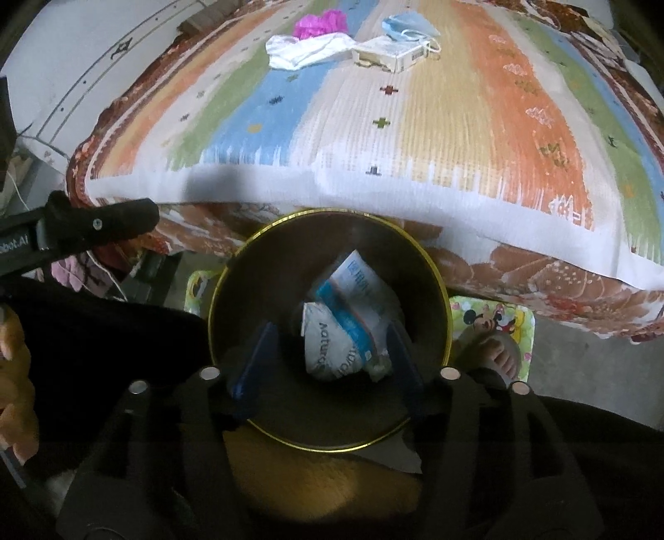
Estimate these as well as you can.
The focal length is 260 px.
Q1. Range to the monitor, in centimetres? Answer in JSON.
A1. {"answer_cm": null}

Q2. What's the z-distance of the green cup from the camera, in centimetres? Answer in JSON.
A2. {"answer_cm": null}

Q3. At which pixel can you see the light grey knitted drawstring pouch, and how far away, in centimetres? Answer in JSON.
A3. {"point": null, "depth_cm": null}

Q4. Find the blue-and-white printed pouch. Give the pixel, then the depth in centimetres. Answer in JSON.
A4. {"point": [357, 303], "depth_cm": 32.8}

